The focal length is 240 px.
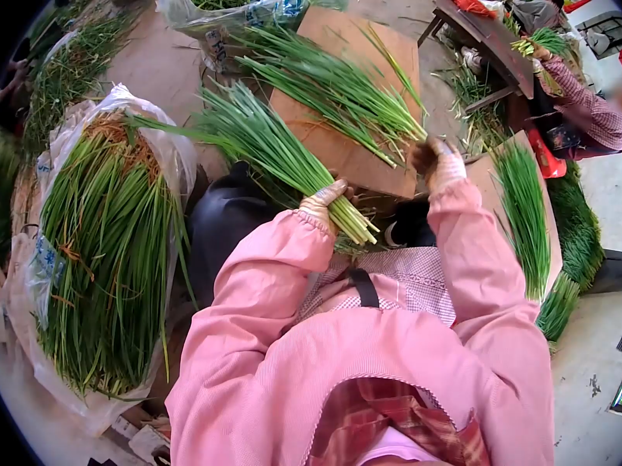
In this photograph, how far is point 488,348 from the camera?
19.7 cm

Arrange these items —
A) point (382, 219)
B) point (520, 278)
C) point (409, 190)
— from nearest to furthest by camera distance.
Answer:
point (520, 278) → point (409, 190) → point (382, 219)

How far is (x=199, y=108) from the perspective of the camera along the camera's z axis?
2.535 feet

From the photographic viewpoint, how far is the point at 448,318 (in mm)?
410

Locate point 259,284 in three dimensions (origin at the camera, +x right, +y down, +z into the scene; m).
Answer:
(-0.068, 0.068, 0.306)

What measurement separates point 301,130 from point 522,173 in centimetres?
63.1

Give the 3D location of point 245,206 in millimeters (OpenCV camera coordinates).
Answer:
(-100, -39, 350)

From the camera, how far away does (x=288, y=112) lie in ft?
1.459

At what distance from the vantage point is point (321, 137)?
0.454 m

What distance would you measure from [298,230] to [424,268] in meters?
0.285

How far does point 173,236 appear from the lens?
35.3cm

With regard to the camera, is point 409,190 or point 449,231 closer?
point 449,231

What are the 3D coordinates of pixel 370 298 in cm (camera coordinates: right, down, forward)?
(9.4, 10.5, 36.5)

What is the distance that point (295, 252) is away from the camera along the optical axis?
0.329 meters

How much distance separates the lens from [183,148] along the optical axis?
35.9cm

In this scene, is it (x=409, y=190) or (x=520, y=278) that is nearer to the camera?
(x=520, y=278)

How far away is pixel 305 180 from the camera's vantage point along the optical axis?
386 millimetres

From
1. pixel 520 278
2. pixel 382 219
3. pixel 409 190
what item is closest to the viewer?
pixel 520 278

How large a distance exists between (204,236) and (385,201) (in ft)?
2.268

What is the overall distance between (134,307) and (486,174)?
826 millimetres

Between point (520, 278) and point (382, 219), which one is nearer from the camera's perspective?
point (520, 278)

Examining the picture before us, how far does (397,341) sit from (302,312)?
188mm

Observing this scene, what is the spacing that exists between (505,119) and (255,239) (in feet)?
5.182
